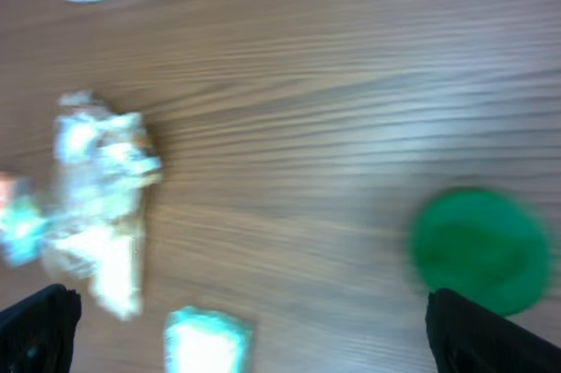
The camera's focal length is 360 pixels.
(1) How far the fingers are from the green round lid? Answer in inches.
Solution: 8.4 inches.
